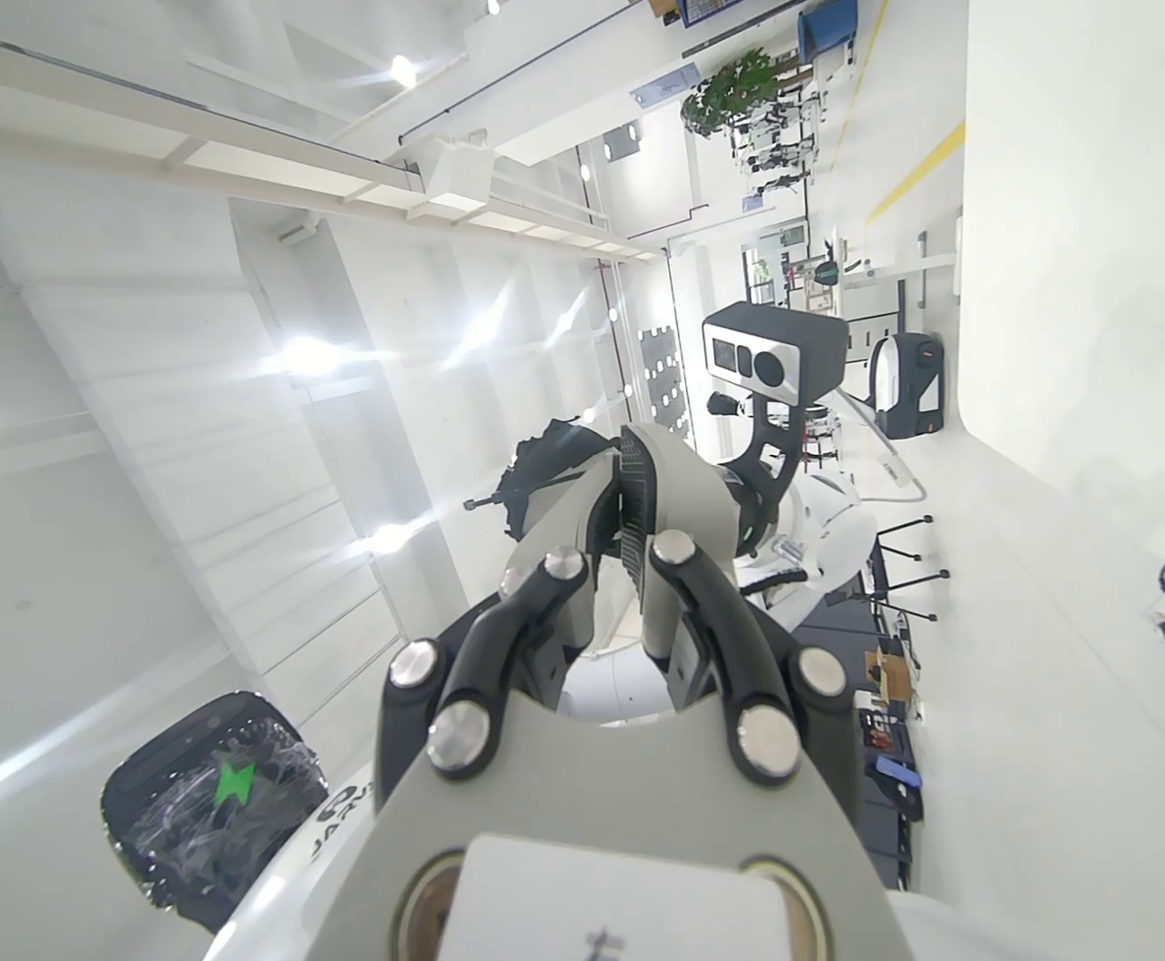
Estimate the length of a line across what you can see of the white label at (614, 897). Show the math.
True span ≈ 4.1 cm
Endpoints: (455, 897), (782, 897)
Span in the image = 782 − 455 = 327 px
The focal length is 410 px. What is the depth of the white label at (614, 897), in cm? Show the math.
Distance = focal length × true span / span in the image = 410 × 4.1 / 327 = 5.1 cm
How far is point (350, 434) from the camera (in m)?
3.84
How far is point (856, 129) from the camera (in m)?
4.11
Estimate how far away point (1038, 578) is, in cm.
161.3
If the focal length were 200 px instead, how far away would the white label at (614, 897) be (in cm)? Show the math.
Distance = focal length × true span / span in the image = 200 × 4.1 / 327 = 2.5 cm
